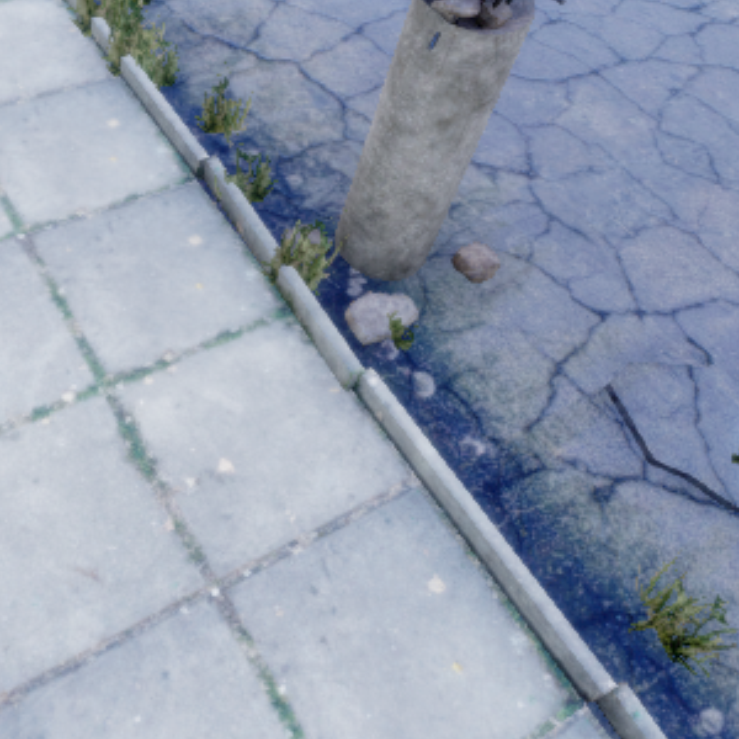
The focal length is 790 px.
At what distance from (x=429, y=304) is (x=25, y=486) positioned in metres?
2.14

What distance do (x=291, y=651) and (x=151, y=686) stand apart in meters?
0.52

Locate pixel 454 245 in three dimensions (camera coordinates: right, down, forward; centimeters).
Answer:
(42, -68, 437)

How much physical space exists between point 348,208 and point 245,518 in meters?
1.63

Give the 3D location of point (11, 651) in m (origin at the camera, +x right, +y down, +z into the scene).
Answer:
(-1.27, 0.99, 2.67)

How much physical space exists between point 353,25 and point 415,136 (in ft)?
7.98

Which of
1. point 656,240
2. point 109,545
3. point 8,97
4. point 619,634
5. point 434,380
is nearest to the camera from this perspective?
point 109,545

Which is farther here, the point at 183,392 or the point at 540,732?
the point at 183,392

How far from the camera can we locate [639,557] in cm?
359

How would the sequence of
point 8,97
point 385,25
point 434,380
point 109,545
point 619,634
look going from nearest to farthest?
point 109,545, point 619,634, point 434,380, point 8,97, point 385,25

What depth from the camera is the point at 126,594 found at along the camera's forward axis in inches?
114

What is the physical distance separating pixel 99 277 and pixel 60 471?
105cm

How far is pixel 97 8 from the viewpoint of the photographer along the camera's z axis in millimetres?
4508

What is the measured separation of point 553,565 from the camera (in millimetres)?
3455

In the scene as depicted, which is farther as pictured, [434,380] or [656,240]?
[656,240]

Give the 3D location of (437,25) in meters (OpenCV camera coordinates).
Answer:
(0.24, -1.30, 2.99)

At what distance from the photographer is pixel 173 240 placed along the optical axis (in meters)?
3.89

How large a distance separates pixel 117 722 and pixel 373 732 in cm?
89

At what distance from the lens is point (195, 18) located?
5004mm

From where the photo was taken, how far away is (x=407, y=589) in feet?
10.6

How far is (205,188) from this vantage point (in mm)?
4151

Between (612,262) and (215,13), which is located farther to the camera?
(215,13)

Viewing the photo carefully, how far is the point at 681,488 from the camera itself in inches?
151
